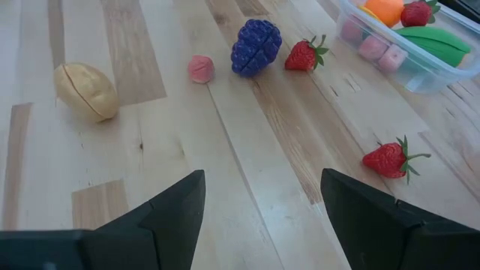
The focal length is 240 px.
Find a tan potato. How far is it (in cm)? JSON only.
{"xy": [85, 91], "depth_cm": 19.6}
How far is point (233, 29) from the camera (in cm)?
32.0
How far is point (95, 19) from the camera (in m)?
0.296
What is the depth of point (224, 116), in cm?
24.3
